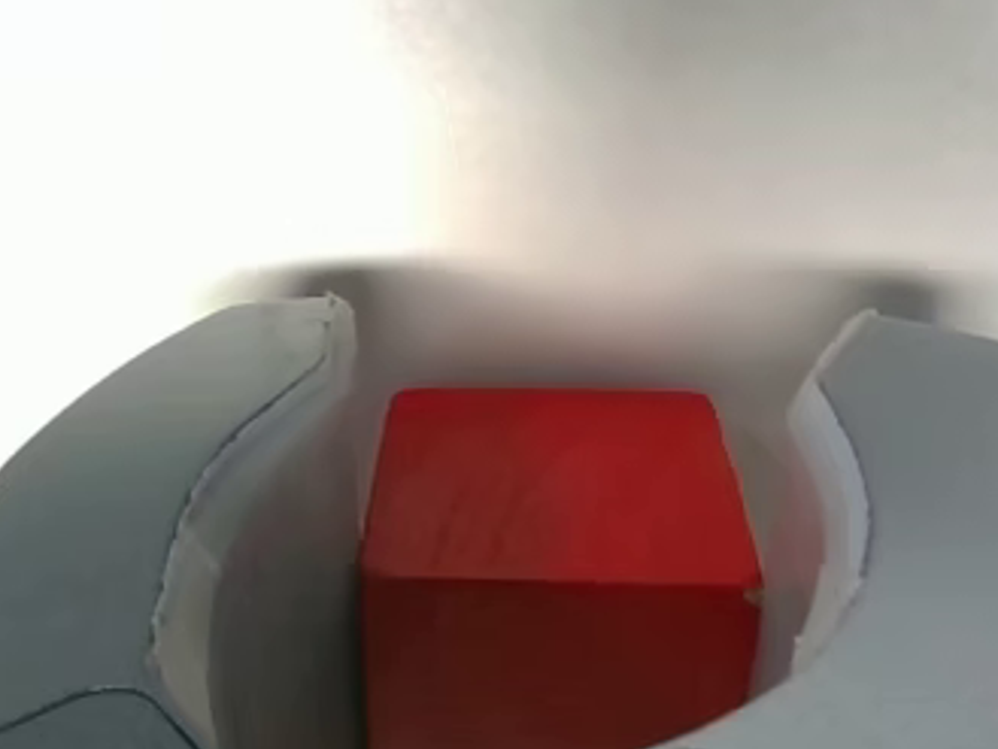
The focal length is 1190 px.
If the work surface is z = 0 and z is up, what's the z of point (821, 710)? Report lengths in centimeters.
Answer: 8.6 cm
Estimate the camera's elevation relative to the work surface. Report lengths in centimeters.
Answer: 13.8 cm
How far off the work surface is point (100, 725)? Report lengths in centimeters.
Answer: 8.5 cm
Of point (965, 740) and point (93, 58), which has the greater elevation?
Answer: point (965, 740)
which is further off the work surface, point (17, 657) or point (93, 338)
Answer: point (17, 657)
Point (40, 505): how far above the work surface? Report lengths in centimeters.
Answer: 6.3 cm
